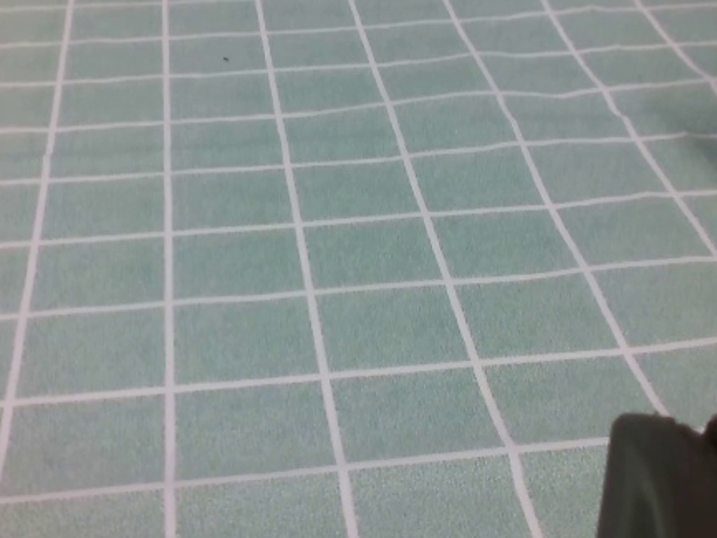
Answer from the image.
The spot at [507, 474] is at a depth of 29.9cm.
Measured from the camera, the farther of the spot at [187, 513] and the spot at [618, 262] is the spot at [618, 262].
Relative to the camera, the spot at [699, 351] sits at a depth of 33.7cm.
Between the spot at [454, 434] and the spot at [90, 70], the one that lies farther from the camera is the spot at [90, 70].
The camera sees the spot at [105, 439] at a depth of 30.8cm.
